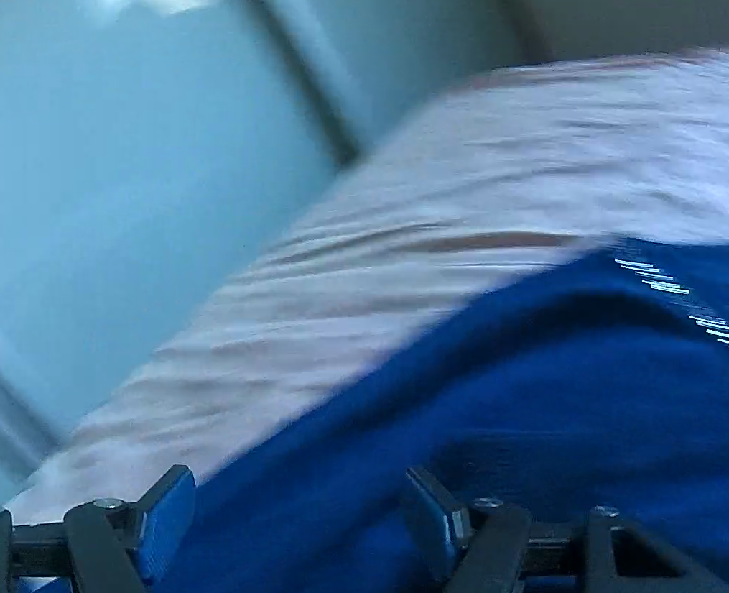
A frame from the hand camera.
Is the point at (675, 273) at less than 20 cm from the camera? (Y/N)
N
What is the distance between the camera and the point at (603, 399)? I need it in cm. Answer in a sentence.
The camera sees the point at (603, 399) at a depth of 19.9 cm.
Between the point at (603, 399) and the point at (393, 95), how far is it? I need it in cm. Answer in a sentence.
The straight-line distance between the point at (393, 95) and the point at (603, 399) is 98.3 cm.
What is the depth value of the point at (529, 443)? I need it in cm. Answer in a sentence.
From the viewpoint of this photo, the point at (529, 443) is 19.6 cm away.
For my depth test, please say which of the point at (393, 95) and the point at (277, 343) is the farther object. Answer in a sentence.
Comparing the point at (393, 95) with the point at (277, 343), the object at greater depth is the point at (393, 95).
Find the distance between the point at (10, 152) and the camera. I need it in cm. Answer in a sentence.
The depth of the point at (10, 152) is 61.4 cm.
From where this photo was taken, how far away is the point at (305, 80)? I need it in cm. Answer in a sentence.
In camera coordinates, the point at (305, 80) has a depth of 94.7 cm.
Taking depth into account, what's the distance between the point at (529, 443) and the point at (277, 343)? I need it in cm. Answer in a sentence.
The distance of the point at (529, 443) from the point at (277, 343) is about 22.2 cm.
